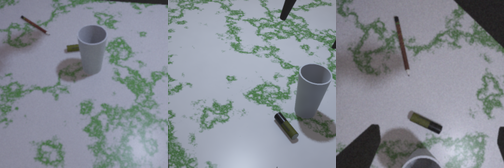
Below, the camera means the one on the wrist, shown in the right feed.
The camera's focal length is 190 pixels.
the pen near column 402, row 45 depth value (m) ... 0.396
camera depth of the spot at column 386, row 16 (m) ... 0.415
depth at the battery near column 426, row 123 (m) ... 0.363
the spot at column 363, row 59 camera distance (m) ... 0.401
the spot at column 342, row 55 z-depth (m) ... 0.402
distance the pen near column 402, row 45 to the spot at column 338, row 70 (m) ... 0.135
camera range to the spot at column 416, row 135 (m) ... 0.377
line length the battery near column 426, row 123 to the spot at column 340, row 88 (m) ... 0.183
